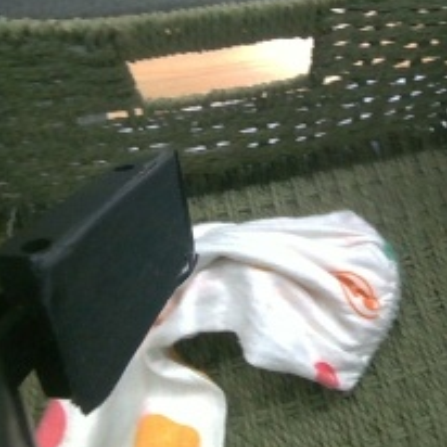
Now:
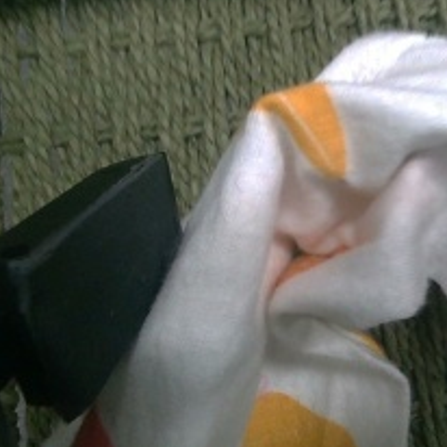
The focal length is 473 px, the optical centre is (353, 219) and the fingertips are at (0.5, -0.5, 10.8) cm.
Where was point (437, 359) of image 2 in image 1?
[252, 389]
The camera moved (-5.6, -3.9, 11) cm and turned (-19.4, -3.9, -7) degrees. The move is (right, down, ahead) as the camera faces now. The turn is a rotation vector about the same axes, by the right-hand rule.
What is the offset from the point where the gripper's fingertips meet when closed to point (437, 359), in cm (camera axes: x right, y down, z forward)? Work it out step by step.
Match in image 1: (252, 389)
Lens distortion: small
Without the rotation = (252, 389) rotated by (19.4, 3.9, 7) degrees = (281, 211)
Shift in x = 281 - 437 = -156 px
Pixels from centre = 281 - 353 = -72 px
Depth = (focal length · move right - pixels from centre · move ahead) / shift = (473 · (-5.6) - (-72) · 11) / (-156) = (-2648.8 - (-792)) / (-156) = -1856.8 / (-156) = 11.9 cm
Right of the camera = (x - centre x) · depth / focal length = (437 - 353) · 11.9 / 473 = 2.1 cm
Down from the camera = (y - centre y) · depth / focal length = (359 - 219) · 11.9 / 473 = 3.5 cm
Offset = (right, down, depth) - fingertips = (2.1, 3.5, 11.9) - (0.5, -0.5, 10.8) = (1.6, 4.0, 1.1) cm
Would the fingertips close on that exact spot? no
